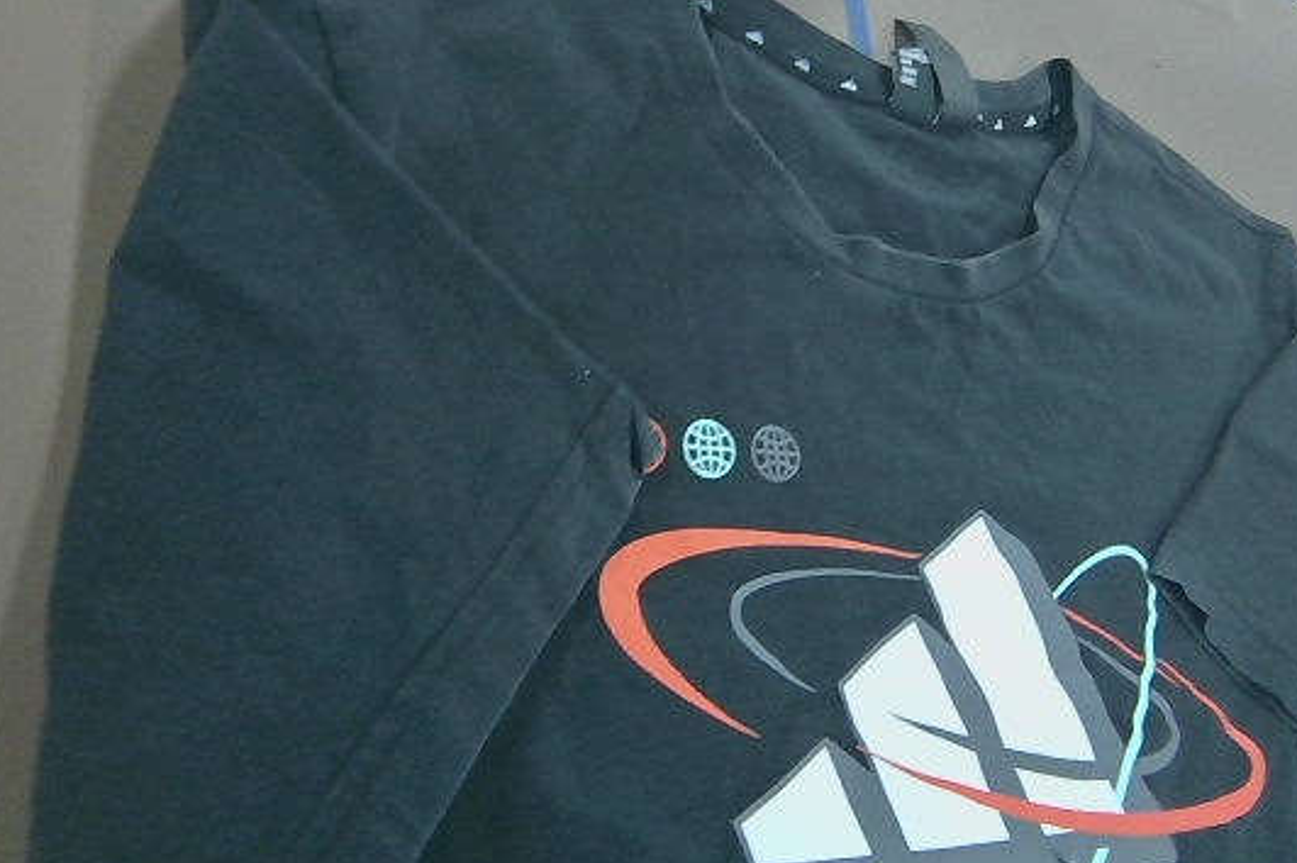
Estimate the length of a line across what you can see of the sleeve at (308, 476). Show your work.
True size ≈ 12.9 cm
Edges: (84, 435), (614, 533)
Size in pixels = √((614 − 84)² + (533 − 435)²) = 539 px
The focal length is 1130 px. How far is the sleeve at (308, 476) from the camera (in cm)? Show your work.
Depth = focal length × true size / size in pixels = 1130 × 12.9 / 539 = 27.0 cm
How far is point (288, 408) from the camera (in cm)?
27.1
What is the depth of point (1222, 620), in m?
0.42
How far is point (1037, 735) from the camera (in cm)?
36.2
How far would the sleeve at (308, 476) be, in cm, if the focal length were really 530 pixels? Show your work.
Depth = focal length × true size / size in pixels = 530 × 12.9 / 539 = 12.7 cm
